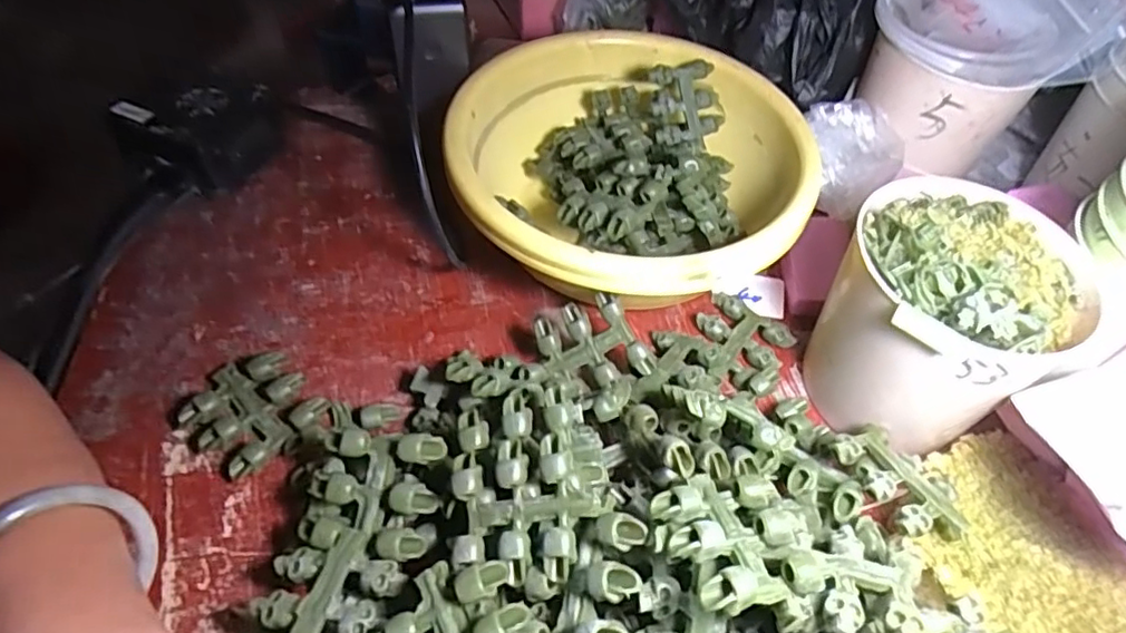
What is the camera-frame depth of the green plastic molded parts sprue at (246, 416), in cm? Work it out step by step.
Edge pixels: (189, 446), (287, 361)
Physical span across the view ≈ 6.8 cm
Span in the image = √((287 - 189)² + (446 - 361)²) = 130 px
Focal length ≈ 650 px
Distance from the camera = focal length · physical span / span in the image = 650 · 6.8 / 130 = 34.0 cm
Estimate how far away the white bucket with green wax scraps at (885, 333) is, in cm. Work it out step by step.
Edge pixels: (1002, 191), (900, 453)
Physical span across the view ≈ 15.1 cm
Span in the image = √((1002 - 900)² + (453 - 191)²) = 281 px
Distance from the camera = focal length · physical span / span in the image = 650 · 15.1 / 281 = 34.9 cm
